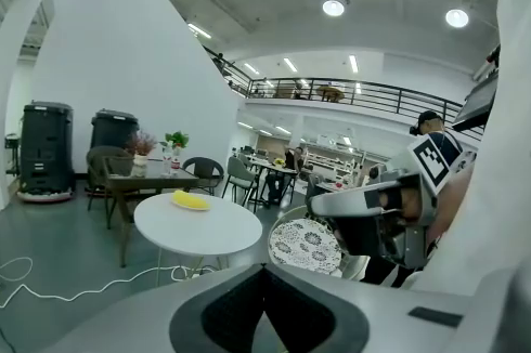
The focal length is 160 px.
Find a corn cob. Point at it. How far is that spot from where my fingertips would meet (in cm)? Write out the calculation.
Where the fingertips would meet: at (271, 259), depth ~ 11.0 cm
Corn cob: at (191, 200), depth ~ 67.6 cm
Forward = object depth - fingertip depth = 67.6 - 11.0 = 56.6 cm
Right of the fingertips ~ -30.8 cm
Down from the fingertips ~ 1.8 cm
Distance = sqrt(forward**2 + right**2 + down**2) = sqrt(56.6**2 + (-30.8)**2 + 1.8**2) = 64.5 cm
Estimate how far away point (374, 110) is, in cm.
337.4
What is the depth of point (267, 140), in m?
5.577
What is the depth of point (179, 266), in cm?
111.4
